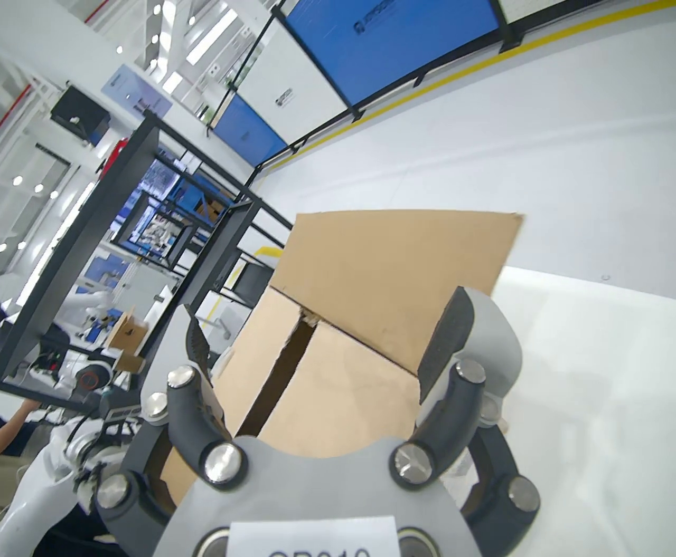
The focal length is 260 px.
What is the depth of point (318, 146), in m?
3.15
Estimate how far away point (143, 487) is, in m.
0.06
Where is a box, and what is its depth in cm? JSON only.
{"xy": [320, 377], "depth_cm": 21.8}
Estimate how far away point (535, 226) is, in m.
0.92
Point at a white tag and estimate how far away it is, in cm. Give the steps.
Position in the image: (348, 536)
Edges: (229, 536), (397, 536)
Span in the image = 397 - 229 = 168 px
Actual span ≈ 3.4 cm
Distance = focal length × actual span / span in the image = 260 × 3.4 / 168 = 5.3 cm
